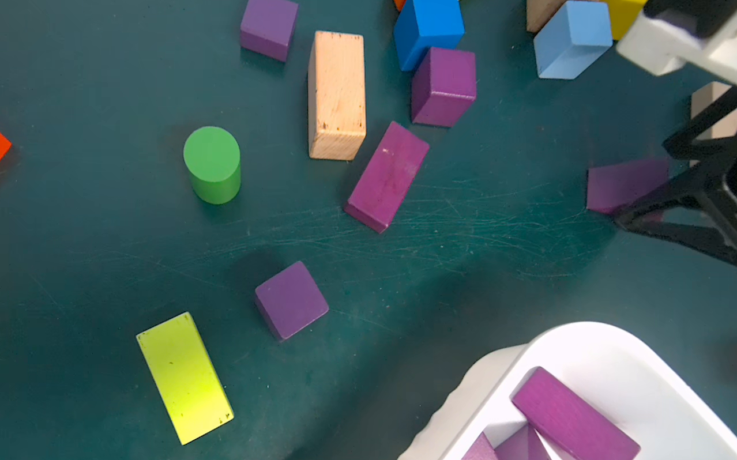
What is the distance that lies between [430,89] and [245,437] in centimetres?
21.7

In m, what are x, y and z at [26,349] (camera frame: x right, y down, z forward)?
(-0.181, 0.058, 0.171)

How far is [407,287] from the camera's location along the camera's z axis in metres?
0.247

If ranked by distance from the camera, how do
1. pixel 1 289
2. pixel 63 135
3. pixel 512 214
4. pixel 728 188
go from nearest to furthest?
pixel 1 289 < pixel 63 135 < pixel 728 188 < pixel 512 214

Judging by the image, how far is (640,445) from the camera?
0.787 feet

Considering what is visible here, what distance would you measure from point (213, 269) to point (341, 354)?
0.292 feet

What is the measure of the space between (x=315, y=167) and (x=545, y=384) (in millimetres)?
183

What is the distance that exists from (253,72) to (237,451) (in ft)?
0.704

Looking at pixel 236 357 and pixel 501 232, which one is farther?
pixel 501 232

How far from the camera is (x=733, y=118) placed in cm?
33.6

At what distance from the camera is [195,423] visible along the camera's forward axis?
17.5 centimetres

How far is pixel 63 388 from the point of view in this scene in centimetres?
17.1

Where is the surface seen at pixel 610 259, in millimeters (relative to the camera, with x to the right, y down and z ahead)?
(159, 22, 297)

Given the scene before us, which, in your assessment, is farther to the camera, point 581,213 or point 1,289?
point 581,213

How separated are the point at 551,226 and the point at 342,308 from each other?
0.154 m

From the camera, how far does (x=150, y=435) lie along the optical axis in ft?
0.587

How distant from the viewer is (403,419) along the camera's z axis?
0.224 meters

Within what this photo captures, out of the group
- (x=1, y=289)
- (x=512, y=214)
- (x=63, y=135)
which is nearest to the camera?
(x=1, y=289)

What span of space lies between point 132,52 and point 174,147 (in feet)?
0.202

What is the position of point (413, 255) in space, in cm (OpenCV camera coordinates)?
(2.6, 1.7, 25.4)

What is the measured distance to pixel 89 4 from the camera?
0.232 m

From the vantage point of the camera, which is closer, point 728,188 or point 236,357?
point 236,357

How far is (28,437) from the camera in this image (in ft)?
0.525
